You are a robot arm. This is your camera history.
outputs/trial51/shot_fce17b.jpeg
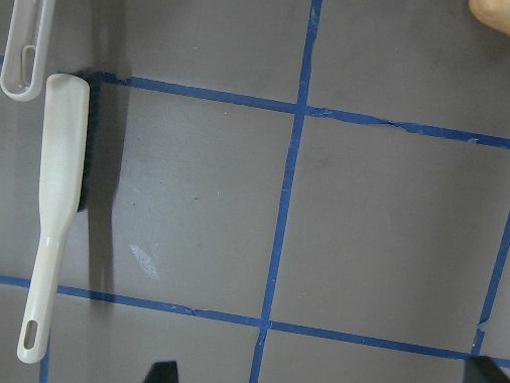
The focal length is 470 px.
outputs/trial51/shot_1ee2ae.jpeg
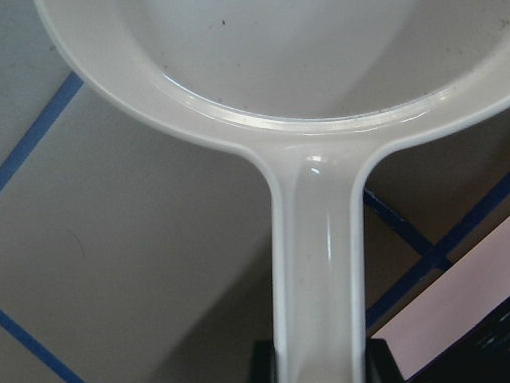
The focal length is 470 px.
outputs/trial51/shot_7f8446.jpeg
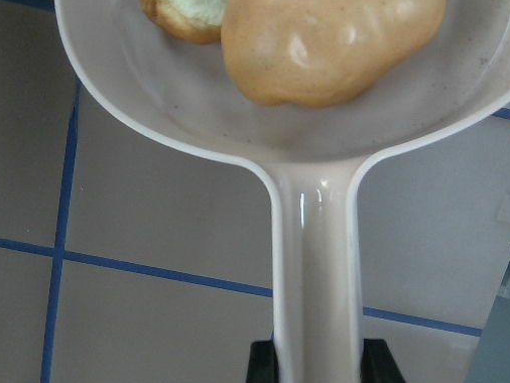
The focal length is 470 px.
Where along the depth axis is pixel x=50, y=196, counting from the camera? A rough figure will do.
I'd say 48cm.
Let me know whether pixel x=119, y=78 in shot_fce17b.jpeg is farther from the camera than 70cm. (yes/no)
no
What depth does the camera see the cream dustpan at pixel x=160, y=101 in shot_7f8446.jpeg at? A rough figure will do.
Roughly 22cm from the viewpoint.
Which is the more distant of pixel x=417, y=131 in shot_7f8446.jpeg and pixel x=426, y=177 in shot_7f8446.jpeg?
Pixel x=426, y=177 in shot_7f8446.jpeg, I'd say.
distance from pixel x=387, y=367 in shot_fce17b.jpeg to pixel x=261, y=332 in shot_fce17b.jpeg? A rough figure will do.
Roughly 15cm.
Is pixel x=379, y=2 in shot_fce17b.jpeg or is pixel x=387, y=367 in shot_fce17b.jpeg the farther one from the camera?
Pixel x=387, y=367 in shot_fce17b.jpeg is more distant.
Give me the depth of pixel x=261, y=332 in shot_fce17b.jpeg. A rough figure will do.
52cm.
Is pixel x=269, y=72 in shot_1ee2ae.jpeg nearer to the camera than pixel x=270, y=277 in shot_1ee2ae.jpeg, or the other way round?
Going with pixel x=269, y=72 in shot_1ee2ae.jpeg.
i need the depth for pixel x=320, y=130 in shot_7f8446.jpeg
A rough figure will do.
The depth is 22cm.
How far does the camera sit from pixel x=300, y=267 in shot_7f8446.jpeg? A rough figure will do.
Somewhere near 16cm.
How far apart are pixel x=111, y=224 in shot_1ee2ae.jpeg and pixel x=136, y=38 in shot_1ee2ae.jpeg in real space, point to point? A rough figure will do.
The distance is about 15cm.
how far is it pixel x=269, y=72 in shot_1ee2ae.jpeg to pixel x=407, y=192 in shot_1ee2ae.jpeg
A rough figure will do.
Roughly 12cm.
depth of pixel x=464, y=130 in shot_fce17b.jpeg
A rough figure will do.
Roughly 46cm.
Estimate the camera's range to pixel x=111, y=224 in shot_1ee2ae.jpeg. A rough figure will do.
It's 31cm away.
